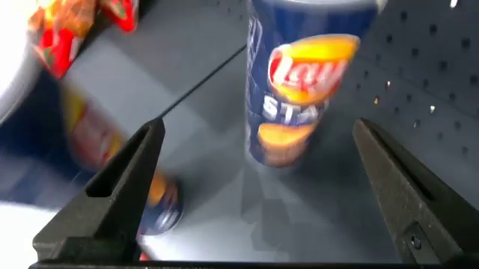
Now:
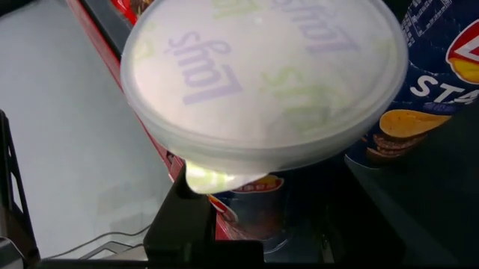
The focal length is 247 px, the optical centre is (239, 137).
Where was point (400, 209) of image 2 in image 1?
[305, 204]
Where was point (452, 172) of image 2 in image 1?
[351, 159]
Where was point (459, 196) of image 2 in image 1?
[356, 180]
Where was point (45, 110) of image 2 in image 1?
out of view
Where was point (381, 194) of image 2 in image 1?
[288, 192]
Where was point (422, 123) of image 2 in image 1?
[290, 132]
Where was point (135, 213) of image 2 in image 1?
hidden
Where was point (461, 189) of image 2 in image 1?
[358, 173]
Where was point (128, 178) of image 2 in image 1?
hidden
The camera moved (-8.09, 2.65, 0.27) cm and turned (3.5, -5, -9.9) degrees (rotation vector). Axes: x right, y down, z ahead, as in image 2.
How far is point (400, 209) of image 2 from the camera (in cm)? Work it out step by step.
Match in image 1: (305, 204)
Lens distortion: small
Without the rotation = (305, 204) rotated by (-3.5, 5, 9.9) degrees = (316, 235)
Disparity in x = 316 - 400 = -84 px
Pixels from centre = 316 - 239 = 77 px
Depth = (focal length × move right - pixels from centre × move ahead) / disparity = (247 × (-8.09) - 77 × 0.27) / (-84) = (-1998.23 - 20.79) / (-84) = -2019.02 / (-84) = 24.0 cm
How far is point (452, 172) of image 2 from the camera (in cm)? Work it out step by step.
Match in image 1: (351, 159)
Lens distortion: small
Without the rotation = (351, 159) rotated by (-3.5, 5, 9.9) degrees = (372, 198)
Disparity in x = 372 - 452 = -80 px
Pixels from centre = 372 - 239 = 133 px
Depth = (focal length × move right - pixels from centre × move ahead) / disparity = (247 × (-8.09) - 133 × 0.27) / (-80) = (-1998.23 - 35.91) / (-80) = -2034.14 / (-80) = 25.4 cm
